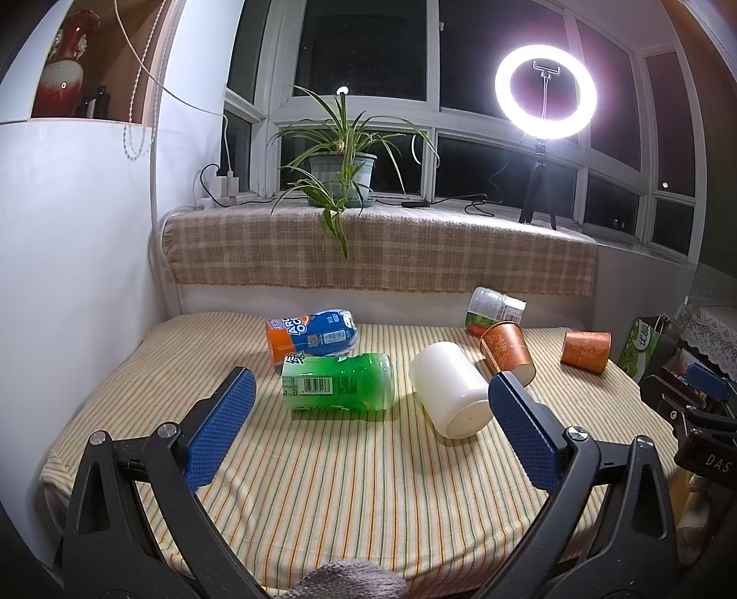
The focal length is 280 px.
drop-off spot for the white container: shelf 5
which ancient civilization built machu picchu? the inca
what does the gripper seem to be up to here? it looks like it's about to pick up or tidy the containers lying on the striped cloth.
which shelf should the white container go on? shelf 5
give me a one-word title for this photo containers
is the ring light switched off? no, it's on
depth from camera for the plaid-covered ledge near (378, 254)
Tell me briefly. About 0.486 m.
